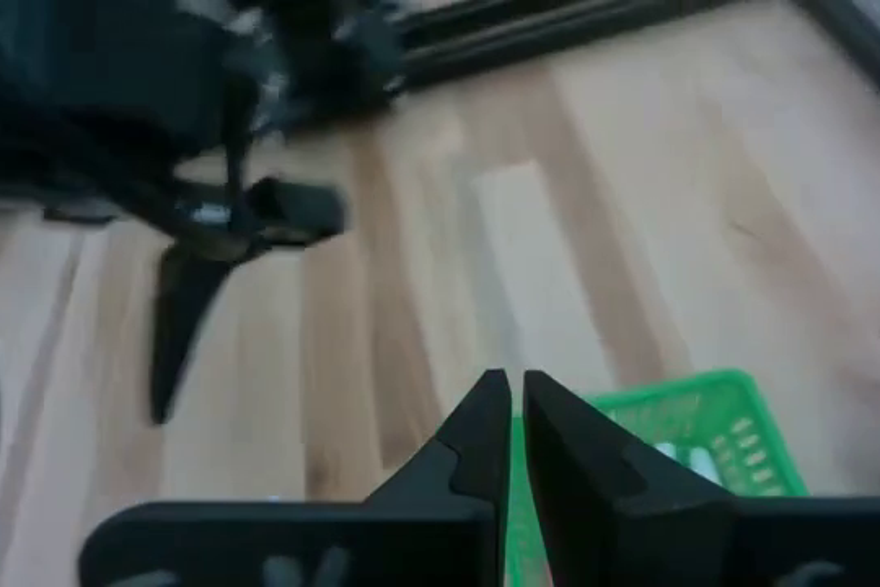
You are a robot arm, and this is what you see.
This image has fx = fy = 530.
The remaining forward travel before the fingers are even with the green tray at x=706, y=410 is 11 centimeters.
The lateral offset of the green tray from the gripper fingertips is 10 centimeters to the right.
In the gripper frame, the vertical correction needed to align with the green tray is 7 centimeters down.
